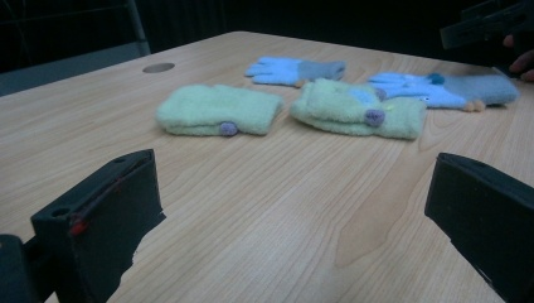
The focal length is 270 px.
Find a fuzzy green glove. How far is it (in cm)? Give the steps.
Pixel: (219, 110)
Endpoints: (158, 110), (278, 110)
Span in the image = 278 - 158 = 120 px
Actual span ~ 11.1 cm
Depth = focal length * actual span / span in the image = 270 * 11.1 / 120 = 25.0 cm
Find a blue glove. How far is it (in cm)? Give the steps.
Pixel: (287, 72)
Endpoints: (247, 69), (341, 75)
Span in the image = sqrt((341 - 247)**2 + (75 - 69)**2) = 94 px
Actual span ~ 12.6 cm
Depth = focal length * actual span / span in the image = 270 * 12.6 / 94 = 36.2 cm
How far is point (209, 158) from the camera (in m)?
0.222
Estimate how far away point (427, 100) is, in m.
0.268
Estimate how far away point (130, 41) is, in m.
1.563
